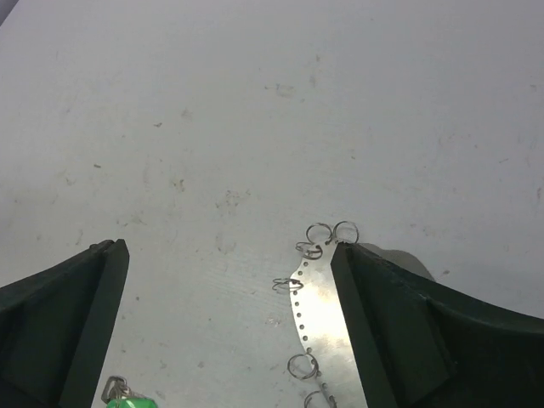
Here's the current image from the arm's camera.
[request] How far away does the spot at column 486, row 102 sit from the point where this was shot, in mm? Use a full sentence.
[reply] The estimated depth of the spot at column 486, row 102 from the camera is 367 mm.
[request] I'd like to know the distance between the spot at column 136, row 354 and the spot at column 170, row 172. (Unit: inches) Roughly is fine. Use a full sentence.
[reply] The spot at column 136, row 354 and the spot at column 170, row 172 sit about 8 in from each other.
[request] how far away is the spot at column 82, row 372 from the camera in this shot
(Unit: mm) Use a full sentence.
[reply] From where the picture was taken, the spot at column 82, row 372 is about 104 mm away.
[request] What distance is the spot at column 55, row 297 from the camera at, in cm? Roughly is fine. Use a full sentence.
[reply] The estimated depth of the spot at column 55, row 297 from the camera is 9 cm.
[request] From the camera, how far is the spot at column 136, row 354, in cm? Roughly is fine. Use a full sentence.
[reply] From the lens, the spot at column 136, row 354 is about 34 cm away.
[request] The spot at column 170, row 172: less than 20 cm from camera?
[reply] no
